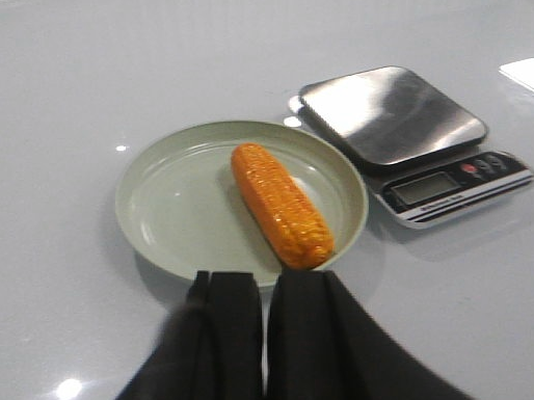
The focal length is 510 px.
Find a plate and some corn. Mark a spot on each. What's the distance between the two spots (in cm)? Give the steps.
Plate: pixel (185, 217), depth ≈ 40.6 cm
Corn: pixel (296, 229), depth ≈ 34.9 cm
Gap in the image plane ≈ 8.5 cm
Depth gap = 40.6 - 34.9 = 5.7 cm
Total distance = √(gap in the image plane² + depth gap²) = √(8.5² + 5.7²) = 10.2 cm
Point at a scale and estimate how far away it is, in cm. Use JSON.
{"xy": [406, 135], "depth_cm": 45.2}
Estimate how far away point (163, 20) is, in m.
0.72
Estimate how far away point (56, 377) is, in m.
0.31
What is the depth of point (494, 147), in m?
0.51
